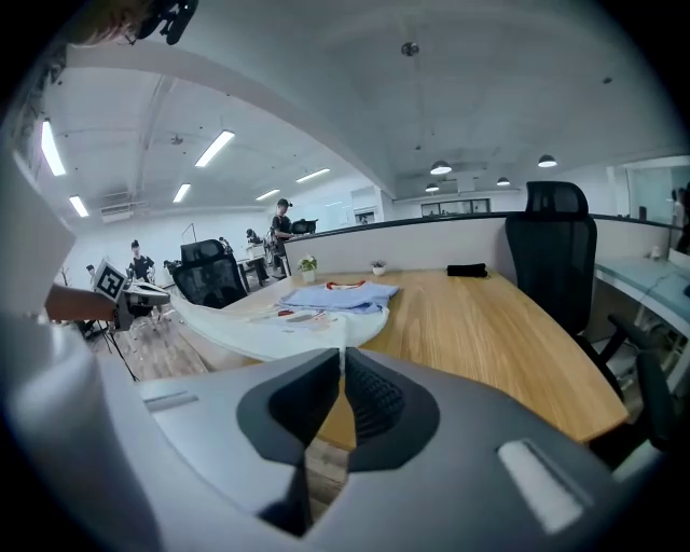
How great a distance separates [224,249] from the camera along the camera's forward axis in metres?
1.181

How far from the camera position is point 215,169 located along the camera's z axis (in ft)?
11.617

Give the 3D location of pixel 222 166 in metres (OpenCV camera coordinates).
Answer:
(-3.475, -2.954, 3.546)

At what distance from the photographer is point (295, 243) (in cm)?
109.7

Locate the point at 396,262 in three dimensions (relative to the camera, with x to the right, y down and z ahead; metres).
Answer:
(0.281, -0.041, 0.862)

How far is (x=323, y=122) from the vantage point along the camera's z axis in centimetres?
141.2

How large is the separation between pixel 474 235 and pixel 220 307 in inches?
64.42

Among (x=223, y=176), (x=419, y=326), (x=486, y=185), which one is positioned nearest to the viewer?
(x=419, y=326)

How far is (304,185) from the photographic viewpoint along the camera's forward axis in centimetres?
588.3

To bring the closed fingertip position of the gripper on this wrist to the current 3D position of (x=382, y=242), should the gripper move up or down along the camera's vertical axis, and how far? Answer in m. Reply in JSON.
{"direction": "up", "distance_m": 0.204}

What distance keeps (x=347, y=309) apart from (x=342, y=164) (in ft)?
18.906

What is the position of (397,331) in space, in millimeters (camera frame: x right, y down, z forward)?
(126, 148, 367)

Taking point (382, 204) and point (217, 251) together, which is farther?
point (382, 204)

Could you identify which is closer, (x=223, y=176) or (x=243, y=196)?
(x=223, y=176)

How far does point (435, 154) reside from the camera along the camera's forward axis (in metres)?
4.172

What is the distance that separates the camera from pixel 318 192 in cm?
568.3

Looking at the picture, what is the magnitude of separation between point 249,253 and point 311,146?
331.3 centimetres

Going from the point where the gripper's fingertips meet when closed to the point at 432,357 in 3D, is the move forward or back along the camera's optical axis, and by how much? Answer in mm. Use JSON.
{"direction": "forward", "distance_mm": 159}

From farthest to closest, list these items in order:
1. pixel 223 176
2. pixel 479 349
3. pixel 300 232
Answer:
1. pixel 223 176
2. pixel 300 232
3. pixel 479 349

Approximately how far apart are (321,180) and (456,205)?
5.329 m

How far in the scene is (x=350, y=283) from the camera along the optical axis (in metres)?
0.787

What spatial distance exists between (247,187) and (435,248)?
690.4 cm

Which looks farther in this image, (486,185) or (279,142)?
(486,185)

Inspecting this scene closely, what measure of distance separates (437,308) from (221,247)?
150.3cm

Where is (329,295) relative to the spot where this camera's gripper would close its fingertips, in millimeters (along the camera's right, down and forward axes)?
(-53, 50, 535)

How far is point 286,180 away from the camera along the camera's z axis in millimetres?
5572

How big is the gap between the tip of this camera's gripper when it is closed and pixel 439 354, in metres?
0.271
